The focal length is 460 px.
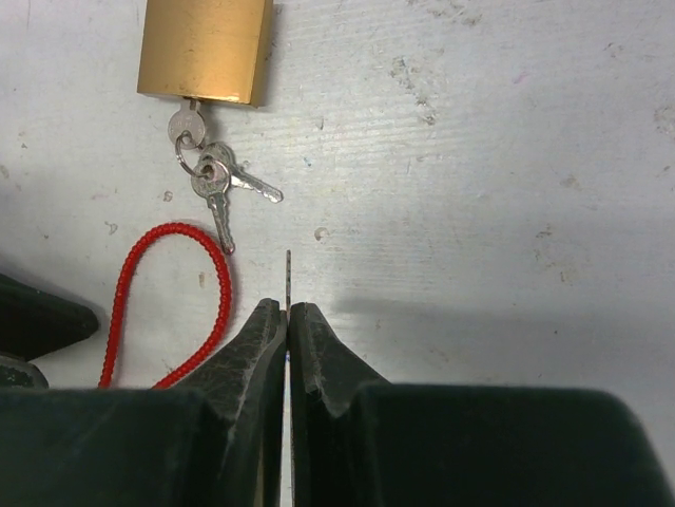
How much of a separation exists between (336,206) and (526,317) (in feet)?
0.283

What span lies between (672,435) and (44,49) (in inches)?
12.76

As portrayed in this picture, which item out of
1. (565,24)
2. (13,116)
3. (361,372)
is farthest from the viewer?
(13,116)

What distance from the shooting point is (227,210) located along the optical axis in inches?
8.13

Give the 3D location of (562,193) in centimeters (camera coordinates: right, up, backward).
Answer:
(8.2, 2.2, -17.5)

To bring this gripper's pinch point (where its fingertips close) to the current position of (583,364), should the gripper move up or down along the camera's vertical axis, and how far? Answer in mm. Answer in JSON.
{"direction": "down", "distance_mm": 24}

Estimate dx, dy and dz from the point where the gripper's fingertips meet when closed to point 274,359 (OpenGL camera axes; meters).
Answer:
(0.003, -0.005, 0.048)

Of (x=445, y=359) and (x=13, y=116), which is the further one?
(x=13, y=116)

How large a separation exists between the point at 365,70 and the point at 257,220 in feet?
0.254

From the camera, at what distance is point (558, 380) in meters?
0.182

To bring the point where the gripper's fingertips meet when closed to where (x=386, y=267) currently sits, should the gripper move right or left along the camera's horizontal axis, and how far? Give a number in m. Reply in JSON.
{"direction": "right", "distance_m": 0.037}

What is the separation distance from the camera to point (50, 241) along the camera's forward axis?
0.234 m

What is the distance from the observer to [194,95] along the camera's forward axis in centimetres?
18.7

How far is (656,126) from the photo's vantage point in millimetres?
166

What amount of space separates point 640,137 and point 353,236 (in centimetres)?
10.7

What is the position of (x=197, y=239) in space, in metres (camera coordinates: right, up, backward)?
(-0.065, 0.007, -0.208)

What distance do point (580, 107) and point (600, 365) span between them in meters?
0.095

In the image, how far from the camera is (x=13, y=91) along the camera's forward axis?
229 mm

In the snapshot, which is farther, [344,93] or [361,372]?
[344,93]

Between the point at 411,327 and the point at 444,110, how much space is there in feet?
0.287

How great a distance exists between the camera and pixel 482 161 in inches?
7.08

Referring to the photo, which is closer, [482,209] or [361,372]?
[361,372]

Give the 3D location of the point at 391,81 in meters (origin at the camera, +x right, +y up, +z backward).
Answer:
(0.021, 0.068, -0.184)

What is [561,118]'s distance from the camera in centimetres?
17.2

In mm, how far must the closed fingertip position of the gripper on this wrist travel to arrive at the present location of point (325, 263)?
53

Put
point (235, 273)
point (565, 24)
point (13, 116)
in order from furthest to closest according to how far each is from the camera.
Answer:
point (13, 116) → point (235, 273) → point (565, 24)

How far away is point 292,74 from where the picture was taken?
7.60 inches
